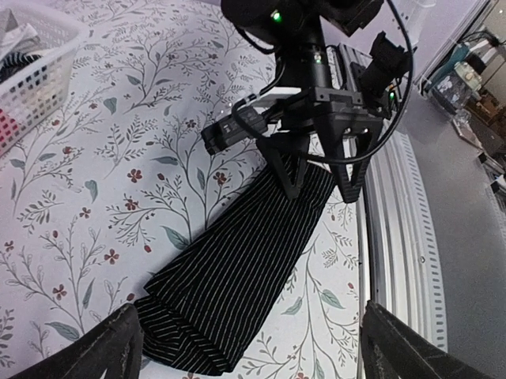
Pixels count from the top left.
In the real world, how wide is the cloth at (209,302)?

9.3 centimetres

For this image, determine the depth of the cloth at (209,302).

21.2 centimetres

